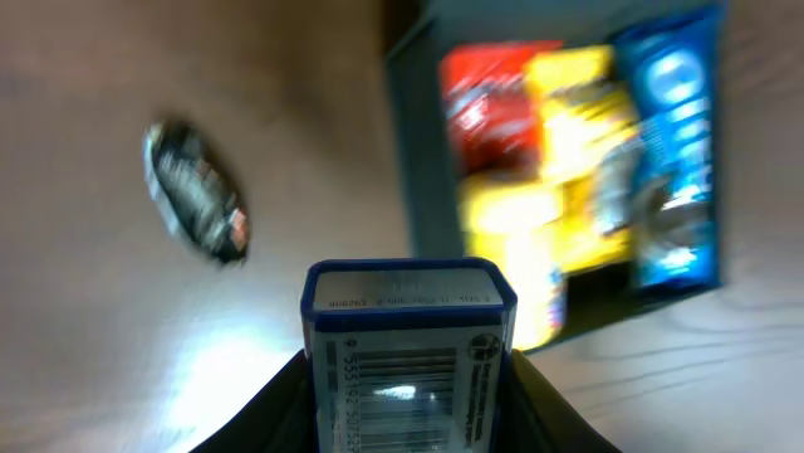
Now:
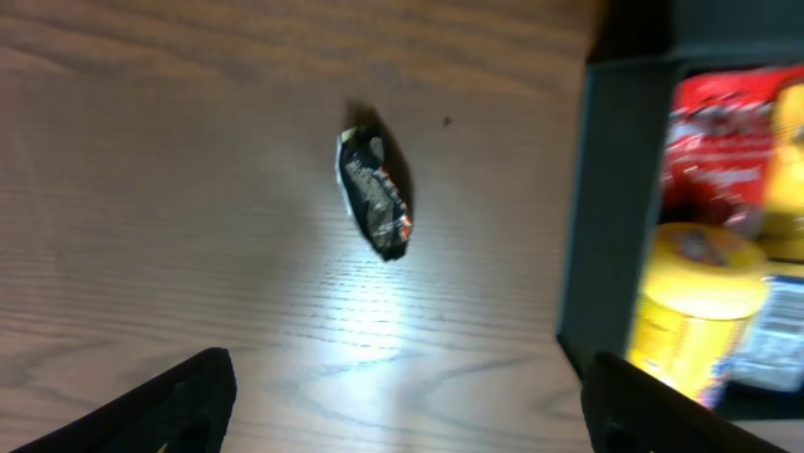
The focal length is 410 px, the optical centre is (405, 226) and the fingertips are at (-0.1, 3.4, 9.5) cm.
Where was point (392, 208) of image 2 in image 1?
[221, 206]
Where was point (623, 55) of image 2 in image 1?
[401, 36]
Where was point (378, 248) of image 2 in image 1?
[212, 251]
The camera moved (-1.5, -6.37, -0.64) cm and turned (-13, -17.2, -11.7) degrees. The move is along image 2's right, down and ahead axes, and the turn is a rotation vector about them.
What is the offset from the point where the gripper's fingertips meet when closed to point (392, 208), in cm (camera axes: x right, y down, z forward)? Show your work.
Same point in image 1: (221, 206)
Lens distortion: small
Corrected for the turn = (221, 206) rotated by (13, 17.2, 11.7) degrees = (366, 92)
Disparity in y = 92 - 208 = -116 px
Pixels from centre = 92 - 226 = -134 px
Depth = (focal length * move down - pixels from centre * move ahead) / disparity = (410 * (-6.37) - (-134) * (-0.64)) / (-116) = (-2611.7 - 85.76) / (-116) = -2697.46 / (-116) = 23.3 cm
Right of the camera = (x - centre x) * depth / focal length = (392 - 405) * 23.3 / 410 = -0.7 cm
Down from the camera = (y - centre y) * depth / focal length = (208 - 226) * 23.3 / 410 = -1.0 cm
Offset = (right, down, depth) - fingertips = (-0.7, -1.0, 23.3) - (-0.1, 3.4, 9.5) = (-0.6, -4.4, 13.8) cm
Is that point where the fingertips would close? no
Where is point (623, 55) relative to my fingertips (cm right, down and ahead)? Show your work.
Same point in image 1: (401, 36)
Lens distortion: small
Corrected for the turn = (401, 36) rotated by (13, 17.2, 11.7) degrees = (596, -92)
Disparity in y = -92 - 55 = -147 px
Pixels from centre = -92 - 226 = -318 px
Depth = (focal length * move down - pixels from centre * move ahead) / disparity = (410 * (-6.37) - (-318) * (-0.64)) / (-147) = (-2611.7 - 203.52) / (-147) = -2815.22 / (-147) = 19.2 cm
Right of the camera ~ 10.4 cm
Down from the camera ~ -8.1 cm
Offset = (right, down, depth) - fingertips = (10.4, -8.1, 19.2) - (-0.1, 3.4, 9.5) = (10.5, -11.5, 9.7) cm
Is that point where the fingertips would close? no
